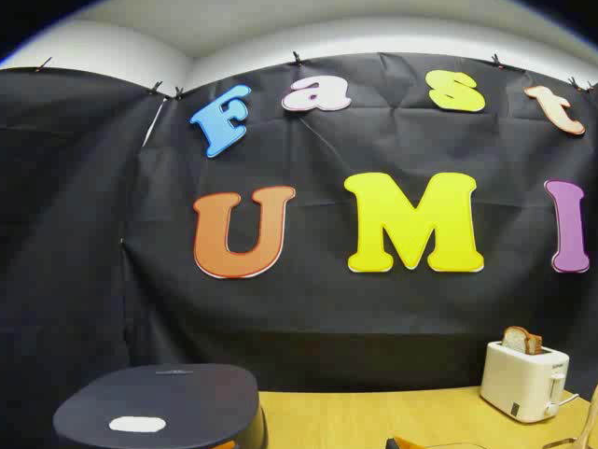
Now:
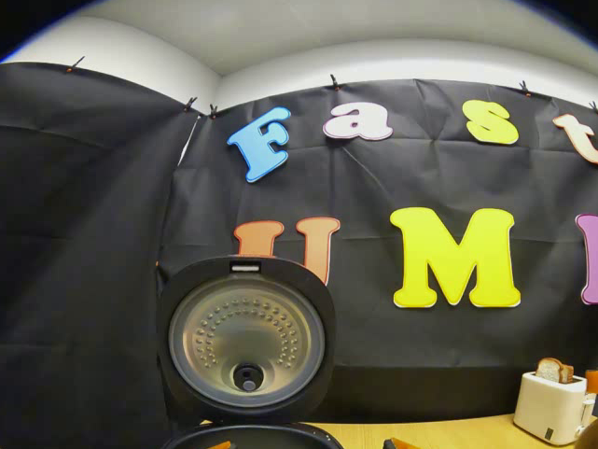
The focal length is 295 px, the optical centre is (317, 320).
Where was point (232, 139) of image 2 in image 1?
[195, 118]
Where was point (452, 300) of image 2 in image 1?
[410, 264]
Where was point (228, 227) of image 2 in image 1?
[188, 201]
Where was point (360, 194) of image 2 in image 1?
[316, 163]
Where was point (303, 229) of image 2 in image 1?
[259, 198]
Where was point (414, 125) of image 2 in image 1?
[374, 95]
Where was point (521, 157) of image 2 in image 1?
[487, 124]
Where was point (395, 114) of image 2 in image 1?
[355, 85]
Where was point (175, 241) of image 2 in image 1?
[138, 218]
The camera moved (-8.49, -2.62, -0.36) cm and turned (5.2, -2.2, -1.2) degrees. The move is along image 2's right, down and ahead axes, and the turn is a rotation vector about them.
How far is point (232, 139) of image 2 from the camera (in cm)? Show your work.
In image 1: (195, 118)
Lens distortion: too large to triangulate
Estimated depth: about 84.9 cm
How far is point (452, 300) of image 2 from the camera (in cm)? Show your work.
In image 1: (410, 264)
Lens distortion: too large to triangulate
Estimated depth: about 65.8 cm
